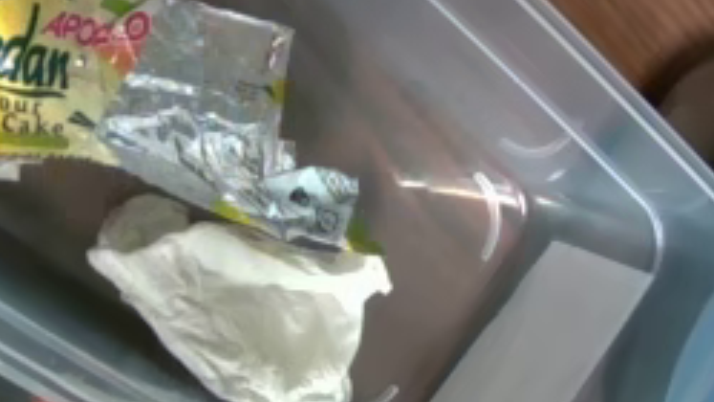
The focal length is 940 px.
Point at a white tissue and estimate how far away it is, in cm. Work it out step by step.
Position in the image: (248, 300)
Edge pixels: (91, 259), (352, 356)
Apparent span = √((352 − 91)² + (356 − 259)²) = 278 px
True span ≈ 8.0 cm
Depth = focal length × true span ÷ apparent span = 940 × 8.0 ÷ 278 = 27.1 cm
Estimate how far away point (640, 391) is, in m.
0.259
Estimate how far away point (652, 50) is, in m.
0.344
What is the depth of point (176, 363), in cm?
28.0
